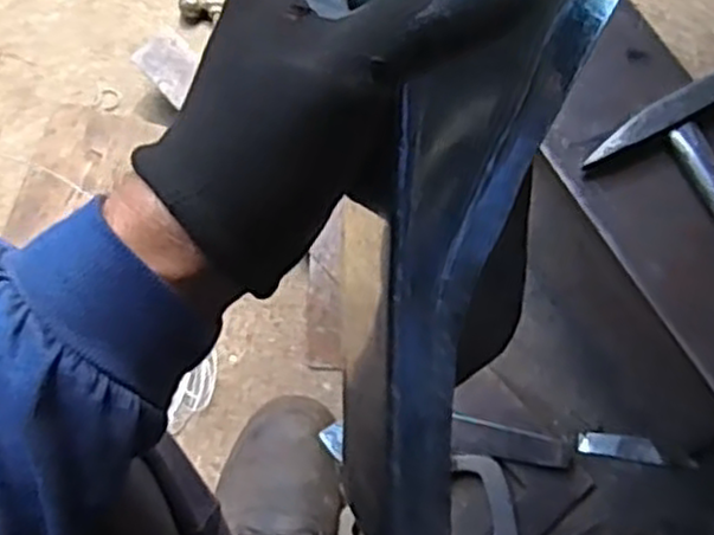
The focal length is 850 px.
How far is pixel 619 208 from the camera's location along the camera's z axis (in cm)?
57.1

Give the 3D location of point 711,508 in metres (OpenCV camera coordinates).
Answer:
(0.323, 0.219, 0.750)

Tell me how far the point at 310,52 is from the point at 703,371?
40.2cm

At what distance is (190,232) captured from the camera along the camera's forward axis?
10.67 inches

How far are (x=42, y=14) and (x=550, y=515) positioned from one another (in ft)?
2.564

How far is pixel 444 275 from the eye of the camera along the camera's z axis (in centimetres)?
31.7

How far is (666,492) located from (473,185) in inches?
22.78

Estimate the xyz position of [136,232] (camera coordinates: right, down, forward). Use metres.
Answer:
(-0.067, -0.011, 0.272)

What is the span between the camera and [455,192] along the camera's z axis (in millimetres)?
302

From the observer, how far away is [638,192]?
57.0cm

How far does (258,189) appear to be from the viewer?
10.34 inches

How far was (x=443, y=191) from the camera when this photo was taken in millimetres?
302

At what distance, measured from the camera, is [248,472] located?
0.745 meters

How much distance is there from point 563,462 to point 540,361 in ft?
0.312

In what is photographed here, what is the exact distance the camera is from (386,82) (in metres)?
0.249

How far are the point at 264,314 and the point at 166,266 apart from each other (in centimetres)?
57.6

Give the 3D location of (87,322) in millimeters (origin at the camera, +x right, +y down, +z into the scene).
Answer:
(-82, 17, 273)
